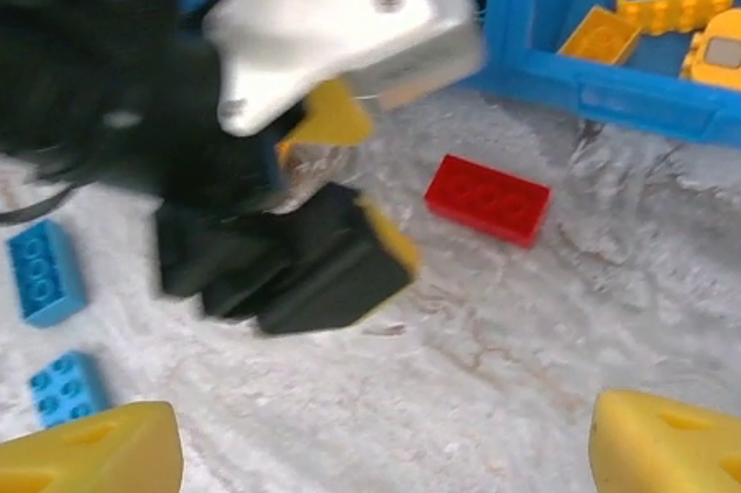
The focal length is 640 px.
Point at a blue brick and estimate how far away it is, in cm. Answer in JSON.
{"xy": [51, 290], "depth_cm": 39.5}
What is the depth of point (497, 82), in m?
0.367
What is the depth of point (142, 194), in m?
0.199
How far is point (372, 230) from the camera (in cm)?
20.5
